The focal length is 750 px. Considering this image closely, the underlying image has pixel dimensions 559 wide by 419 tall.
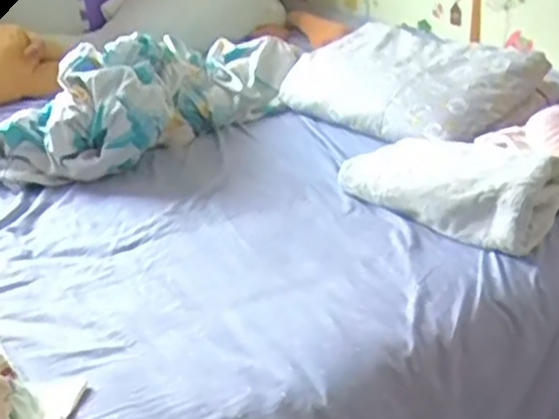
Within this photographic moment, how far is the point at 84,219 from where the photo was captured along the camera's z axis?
1327 millimetres

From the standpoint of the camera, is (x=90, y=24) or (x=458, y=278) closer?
(x=458, y=278)

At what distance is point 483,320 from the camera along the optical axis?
977 millimetres

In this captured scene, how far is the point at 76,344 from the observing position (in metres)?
1.00

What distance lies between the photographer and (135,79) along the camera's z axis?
54.77 inches

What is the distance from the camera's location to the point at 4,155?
1.46 metres

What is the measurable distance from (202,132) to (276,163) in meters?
0.24

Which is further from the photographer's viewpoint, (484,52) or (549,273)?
(484,52)

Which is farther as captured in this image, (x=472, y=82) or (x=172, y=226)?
(x=472, y=82)

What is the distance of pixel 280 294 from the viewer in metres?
1.06

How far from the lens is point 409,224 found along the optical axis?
1.22 m

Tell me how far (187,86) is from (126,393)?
34.29 inches

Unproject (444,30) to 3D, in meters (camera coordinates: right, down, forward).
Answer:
(0.425, -0.460, 1.908)

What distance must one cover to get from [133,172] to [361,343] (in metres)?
0.69

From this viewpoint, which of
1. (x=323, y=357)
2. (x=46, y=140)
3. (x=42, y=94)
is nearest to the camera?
(x=323, y=357)

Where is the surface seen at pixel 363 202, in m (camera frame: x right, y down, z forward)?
(0.144, -0.011, 1.280)

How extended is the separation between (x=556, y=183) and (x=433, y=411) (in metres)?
0.42

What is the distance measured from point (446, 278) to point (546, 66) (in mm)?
641

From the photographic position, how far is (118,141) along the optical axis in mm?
1384

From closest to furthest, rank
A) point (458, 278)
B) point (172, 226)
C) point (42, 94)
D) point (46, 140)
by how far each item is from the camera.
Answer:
1. point (458, 278)
2. point (172, 226)
3. point (46, 140)
4. point (42, 94)

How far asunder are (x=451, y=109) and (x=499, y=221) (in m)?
0.38

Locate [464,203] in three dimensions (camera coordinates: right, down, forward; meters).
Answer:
(0.283, -0.008, 1.131)

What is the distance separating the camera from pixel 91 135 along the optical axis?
138.5cm
